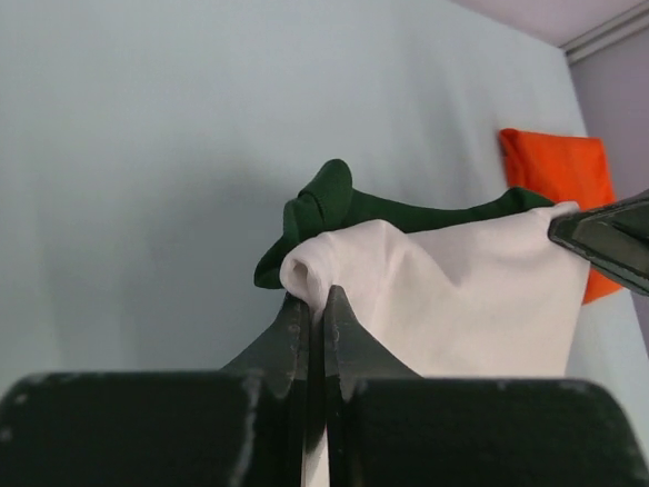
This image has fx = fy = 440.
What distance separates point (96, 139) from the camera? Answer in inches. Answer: 8.2 in
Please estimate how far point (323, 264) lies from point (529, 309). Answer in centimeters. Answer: 15.5 cm
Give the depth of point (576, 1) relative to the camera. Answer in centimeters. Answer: 53.5 cm
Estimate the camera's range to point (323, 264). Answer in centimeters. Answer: 13.5 cm
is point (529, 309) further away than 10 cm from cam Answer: Yes
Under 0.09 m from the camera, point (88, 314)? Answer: No
